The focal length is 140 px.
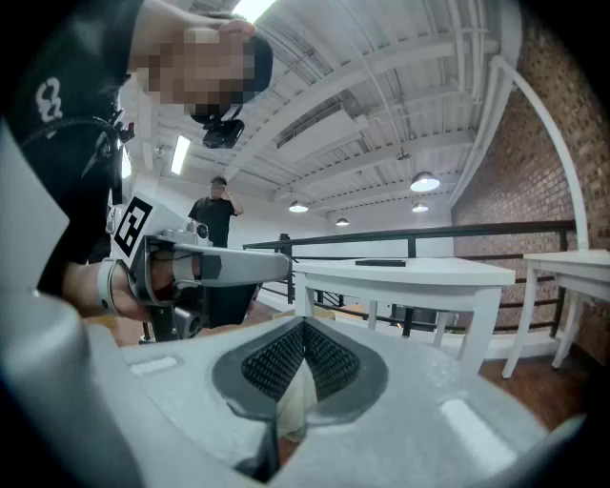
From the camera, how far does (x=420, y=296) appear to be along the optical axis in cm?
24.2

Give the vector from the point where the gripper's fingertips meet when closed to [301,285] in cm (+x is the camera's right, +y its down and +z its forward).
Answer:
(-1.2, 9.0, 38.5)

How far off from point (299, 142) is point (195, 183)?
2.92m

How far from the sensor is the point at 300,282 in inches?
19.51

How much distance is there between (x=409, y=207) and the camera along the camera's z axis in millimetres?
5038

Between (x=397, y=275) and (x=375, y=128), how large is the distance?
3.04 m

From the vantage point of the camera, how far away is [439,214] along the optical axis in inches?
170.19

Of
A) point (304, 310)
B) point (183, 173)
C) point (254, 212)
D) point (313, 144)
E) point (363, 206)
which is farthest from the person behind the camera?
point (363, 206)

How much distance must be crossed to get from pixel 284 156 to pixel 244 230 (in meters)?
2.40

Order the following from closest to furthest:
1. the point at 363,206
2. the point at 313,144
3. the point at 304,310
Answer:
the point at 304,310 → the point at 313,144 → the point at 363,206

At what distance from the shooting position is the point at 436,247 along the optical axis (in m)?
4.32

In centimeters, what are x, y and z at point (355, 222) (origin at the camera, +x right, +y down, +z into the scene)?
(218.1, -97.6, 619.8)

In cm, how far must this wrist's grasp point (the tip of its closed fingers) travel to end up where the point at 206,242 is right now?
14.5

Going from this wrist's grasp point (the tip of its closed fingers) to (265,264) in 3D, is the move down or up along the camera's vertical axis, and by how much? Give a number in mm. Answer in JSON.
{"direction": "up", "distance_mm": 38}

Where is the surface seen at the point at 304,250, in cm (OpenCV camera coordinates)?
(-10.3, 23.8, 588.6)

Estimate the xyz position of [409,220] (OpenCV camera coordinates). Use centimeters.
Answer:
(409.4, -95.4, 503.1)

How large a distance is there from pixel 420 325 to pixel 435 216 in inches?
221.21

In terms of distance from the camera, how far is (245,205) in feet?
13.31

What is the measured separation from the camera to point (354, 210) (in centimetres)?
626.5

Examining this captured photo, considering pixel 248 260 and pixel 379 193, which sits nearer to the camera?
pixel 248 260

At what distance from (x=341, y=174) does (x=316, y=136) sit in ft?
4.90

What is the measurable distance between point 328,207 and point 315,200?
23.53 inches

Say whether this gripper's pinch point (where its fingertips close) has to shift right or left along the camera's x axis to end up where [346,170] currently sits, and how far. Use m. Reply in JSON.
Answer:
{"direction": "right", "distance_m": 0.934}

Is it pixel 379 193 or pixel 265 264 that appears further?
pixel 379 193

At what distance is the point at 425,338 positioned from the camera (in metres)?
0.81

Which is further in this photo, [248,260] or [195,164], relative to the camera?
[195,164]

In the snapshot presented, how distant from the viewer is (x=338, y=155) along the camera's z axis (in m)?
2.98
